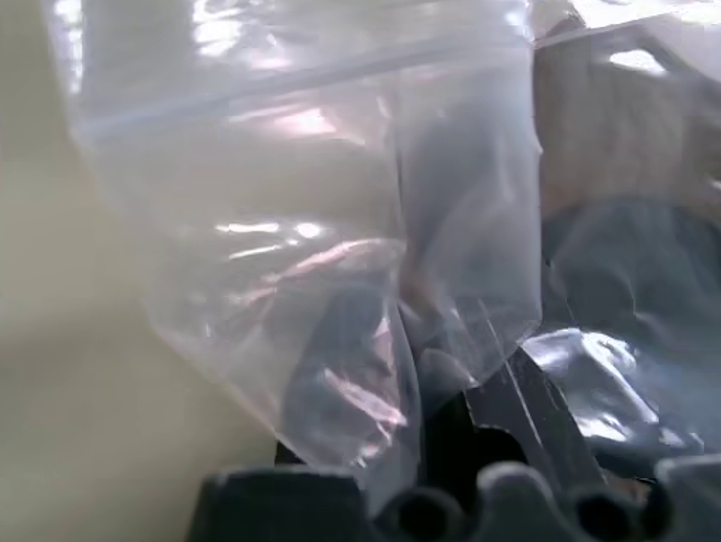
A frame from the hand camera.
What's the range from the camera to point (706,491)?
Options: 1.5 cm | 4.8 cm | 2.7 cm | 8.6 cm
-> 4.8 cm
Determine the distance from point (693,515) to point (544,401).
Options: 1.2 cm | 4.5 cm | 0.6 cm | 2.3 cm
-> 2.3 cm
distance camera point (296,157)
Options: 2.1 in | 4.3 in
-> 4.3 in
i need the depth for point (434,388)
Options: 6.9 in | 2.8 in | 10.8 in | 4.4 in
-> 2.8 in
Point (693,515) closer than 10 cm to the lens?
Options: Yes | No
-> Yes
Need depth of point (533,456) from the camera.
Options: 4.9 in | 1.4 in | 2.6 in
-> 2.6 in
